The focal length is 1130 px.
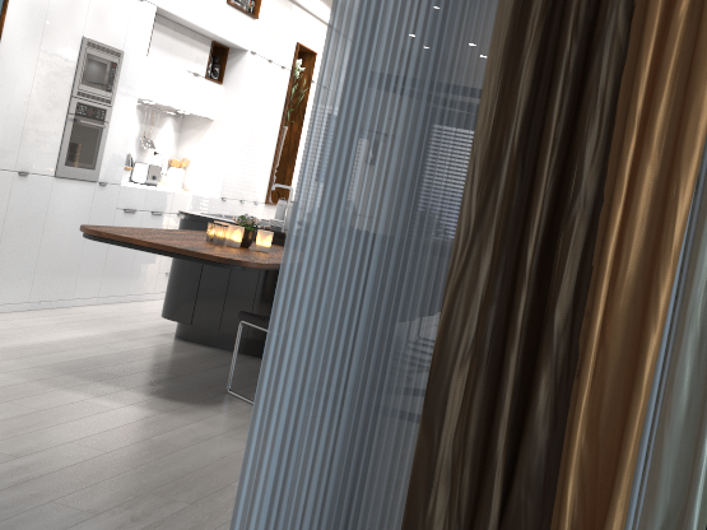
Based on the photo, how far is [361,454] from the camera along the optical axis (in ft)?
11.1

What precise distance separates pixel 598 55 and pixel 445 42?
0.46 metres

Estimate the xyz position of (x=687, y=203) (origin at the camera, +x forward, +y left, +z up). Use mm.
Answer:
(3013, -903, 166)

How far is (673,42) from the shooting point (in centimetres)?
304

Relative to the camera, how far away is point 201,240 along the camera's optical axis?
672 cm

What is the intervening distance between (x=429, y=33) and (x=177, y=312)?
4.91 m

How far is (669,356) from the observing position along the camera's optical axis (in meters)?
3.09

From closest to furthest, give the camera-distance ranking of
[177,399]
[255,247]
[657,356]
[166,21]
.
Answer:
[657,356] → [177,399] → [255,247] → [166,21]

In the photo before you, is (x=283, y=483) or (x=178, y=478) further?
(x=178, y=478)

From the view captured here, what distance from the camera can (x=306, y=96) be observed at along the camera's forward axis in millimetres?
12551

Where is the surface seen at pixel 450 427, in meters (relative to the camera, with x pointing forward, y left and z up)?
(3.11, -0.26, -0.44)

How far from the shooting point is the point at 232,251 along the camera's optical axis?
20.5 feet

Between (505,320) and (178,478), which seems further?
(178,478)

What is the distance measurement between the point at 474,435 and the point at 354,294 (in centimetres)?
55

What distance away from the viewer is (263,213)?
39.5 feet

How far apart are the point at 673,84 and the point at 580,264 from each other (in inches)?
22.1

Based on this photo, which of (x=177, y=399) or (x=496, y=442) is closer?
(x=496, y=442)

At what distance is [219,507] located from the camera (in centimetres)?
428

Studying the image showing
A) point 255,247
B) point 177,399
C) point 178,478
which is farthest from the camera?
point 255,247

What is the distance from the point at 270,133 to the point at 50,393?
6468 mm

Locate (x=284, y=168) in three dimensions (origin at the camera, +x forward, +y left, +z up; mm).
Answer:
(12626, 768, 1076)

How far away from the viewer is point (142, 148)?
33.7ft

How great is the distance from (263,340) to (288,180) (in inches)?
201
